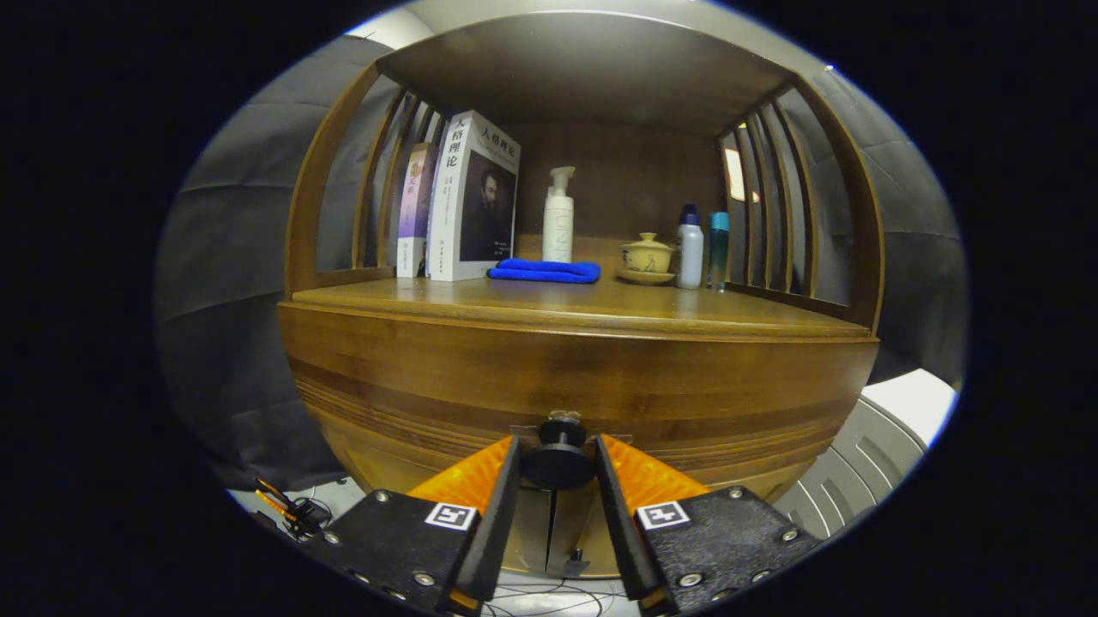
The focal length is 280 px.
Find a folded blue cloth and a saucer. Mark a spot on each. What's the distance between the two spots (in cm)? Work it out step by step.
Folded blue cloth: pixel (545, 271), depth ≈ 35.2 cm
Saucer: pixel (648, 278), depth ≈ 36.4 cm
Difference across the image ≈ 13.9 cm
Depth difference = 36.4 - 35.2 = 1.2 cm
Total distance = √(difference across the image² + depth difference²) = √(13.9² + 1.2²) = 14.0 cm
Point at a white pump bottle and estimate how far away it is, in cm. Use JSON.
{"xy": [558, 218], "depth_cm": 37.7}
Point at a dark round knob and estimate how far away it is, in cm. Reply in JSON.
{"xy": [558, 463], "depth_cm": 11.3}
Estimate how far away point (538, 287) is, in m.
0.277
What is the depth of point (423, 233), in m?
0.345
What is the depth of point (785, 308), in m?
0.215
